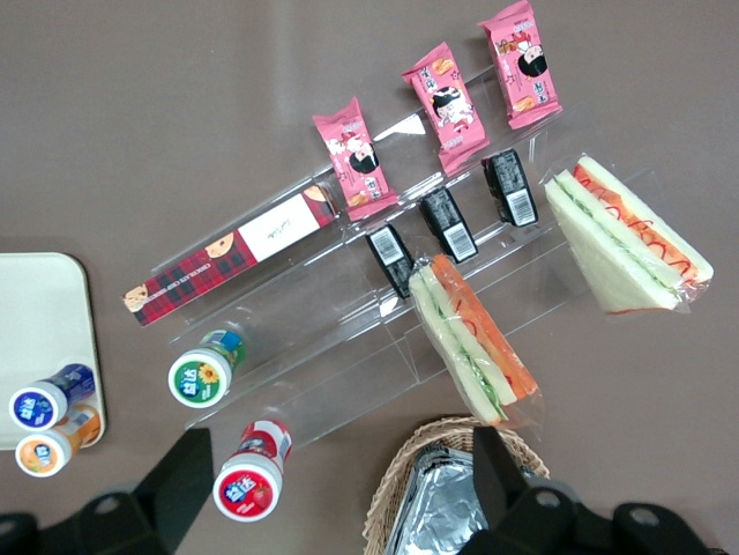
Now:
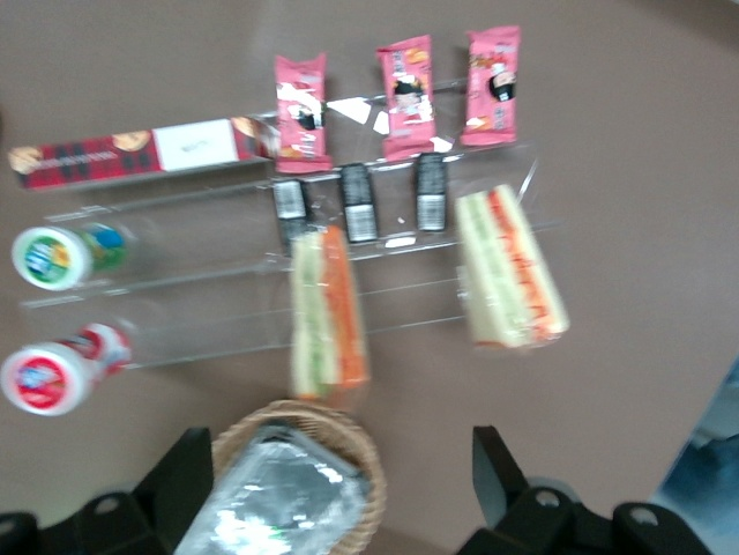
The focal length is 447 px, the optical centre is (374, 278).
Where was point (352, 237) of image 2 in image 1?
[457, 258]
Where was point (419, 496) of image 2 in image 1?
[580, 468]
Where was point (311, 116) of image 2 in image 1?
[366, 159]
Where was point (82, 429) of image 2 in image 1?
hidden
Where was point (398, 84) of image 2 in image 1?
[435, 99]
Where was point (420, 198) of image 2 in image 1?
[508, 198]
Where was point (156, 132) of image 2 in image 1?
[240, 230]
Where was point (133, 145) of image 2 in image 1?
[224, 250]
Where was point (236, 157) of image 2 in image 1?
[318, 225]
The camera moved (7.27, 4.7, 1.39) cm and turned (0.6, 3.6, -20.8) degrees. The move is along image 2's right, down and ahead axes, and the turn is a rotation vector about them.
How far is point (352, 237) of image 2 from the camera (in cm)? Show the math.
Match in image 1: (457, 258)
Lens distortion: small
Corrected for the turn = (457, 258) rotated by (-0.6, -3.6, 20.8) degrees = (430, 288)
Shift in x = 430 − 352 = 78 px
Pixels from centre = 430 − 374 = 56 px
Depth = (focal length × move right − pixels from centre × move ahead) ÷ shift = (447 × 7.27 − 56 × 1.39) ÷ 78 = (3249.69 − 77.84) ÷ 78 = 3171.85 ÷ 78 = 40.7 cm
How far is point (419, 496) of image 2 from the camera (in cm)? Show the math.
Match in image 1: (580, 468)
Lens distortion: small
Corrected for the turn = (580, 468) rotated by (-0.6, -3.6, 20.8) degrees = (469, 524)
Shift in x = 469 − 419 = 50 px
Pixels from centre = 469 − 374 = 95 px
Depth = (focal length × move right − pixels from centre × move ahead) ÷ shift = (447 × 7.27 − 95 × 1.39) ÷ 50 = (3249.69 − 132.05) ÷ 50 = 3117.64 ÷ 50 = 62.4 cm
